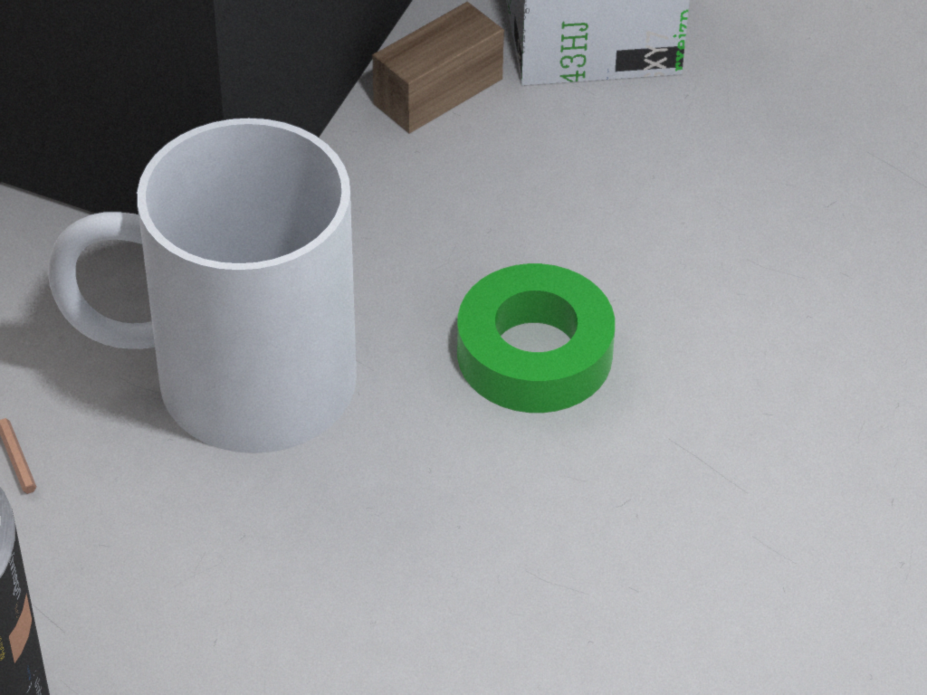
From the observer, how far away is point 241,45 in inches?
37.92

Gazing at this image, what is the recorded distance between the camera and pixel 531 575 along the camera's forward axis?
0.929m

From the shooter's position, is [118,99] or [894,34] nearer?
[118,99]

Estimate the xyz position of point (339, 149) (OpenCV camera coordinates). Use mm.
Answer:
(-52, -83, 1074)

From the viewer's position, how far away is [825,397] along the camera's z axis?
0.987 metres

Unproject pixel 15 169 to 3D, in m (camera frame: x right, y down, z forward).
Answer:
(-0.183, -0.073, 1.046)

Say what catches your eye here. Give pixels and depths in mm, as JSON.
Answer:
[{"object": "mug", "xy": [236, 321], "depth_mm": 910}]

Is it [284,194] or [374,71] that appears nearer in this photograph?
[284,194]

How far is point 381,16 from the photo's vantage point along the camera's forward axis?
1101mm

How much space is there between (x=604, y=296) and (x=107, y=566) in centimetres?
21.9

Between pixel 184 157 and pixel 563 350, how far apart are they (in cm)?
16.2

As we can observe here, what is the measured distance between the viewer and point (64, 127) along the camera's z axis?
1.013 m

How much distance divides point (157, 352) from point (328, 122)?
0.165 meters

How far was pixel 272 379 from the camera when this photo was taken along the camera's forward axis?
3.069 feet

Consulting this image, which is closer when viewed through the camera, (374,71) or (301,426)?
(301,426)

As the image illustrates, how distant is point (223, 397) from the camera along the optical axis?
0.943 m

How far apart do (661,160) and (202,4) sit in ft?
0.762

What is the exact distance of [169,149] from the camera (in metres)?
0.928
